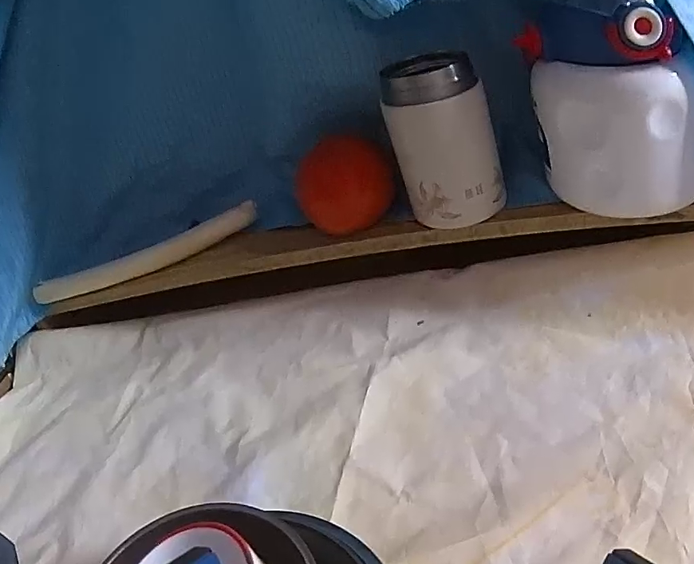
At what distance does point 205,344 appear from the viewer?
50.1 centimetres

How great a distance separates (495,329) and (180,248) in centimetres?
26.7

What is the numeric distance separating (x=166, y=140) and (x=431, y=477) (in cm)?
36.3

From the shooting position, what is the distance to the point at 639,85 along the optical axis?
28.9 centimetres

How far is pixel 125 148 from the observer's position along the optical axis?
500 mm

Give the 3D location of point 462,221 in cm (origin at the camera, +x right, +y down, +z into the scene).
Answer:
(7.6, -4.2, 39.1)

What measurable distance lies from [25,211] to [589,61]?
18.47 inches

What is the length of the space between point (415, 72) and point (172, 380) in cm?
30.3

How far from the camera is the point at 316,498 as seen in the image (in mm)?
317

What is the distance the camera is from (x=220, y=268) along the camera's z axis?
1.555ft

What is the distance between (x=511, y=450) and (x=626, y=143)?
18.8 cm

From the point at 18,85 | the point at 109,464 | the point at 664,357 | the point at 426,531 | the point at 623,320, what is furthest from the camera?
the point at 18,85

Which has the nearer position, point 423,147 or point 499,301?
point 423,147

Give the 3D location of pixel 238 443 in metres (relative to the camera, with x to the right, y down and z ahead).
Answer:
(-0.073, 0.105, 0.380)

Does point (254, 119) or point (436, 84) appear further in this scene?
point (254, 119)

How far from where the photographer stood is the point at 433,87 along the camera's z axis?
349 millimetres

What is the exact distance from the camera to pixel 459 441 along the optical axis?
32.0 cm

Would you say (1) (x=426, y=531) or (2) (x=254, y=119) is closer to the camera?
(1) (x=426, y=531)

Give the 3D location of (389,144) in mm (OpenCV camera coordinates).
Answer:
(29, -101, 427)

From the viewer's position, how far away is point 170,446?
40.1 centimetres

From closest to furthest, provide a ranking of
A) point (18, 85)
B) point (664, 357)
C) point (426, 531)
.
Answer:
point (426, 531) < point (664, 357) < point (18, 85)

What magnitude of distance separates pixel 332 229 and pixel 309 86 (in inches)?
4.26

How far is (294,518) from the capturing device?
0.273m
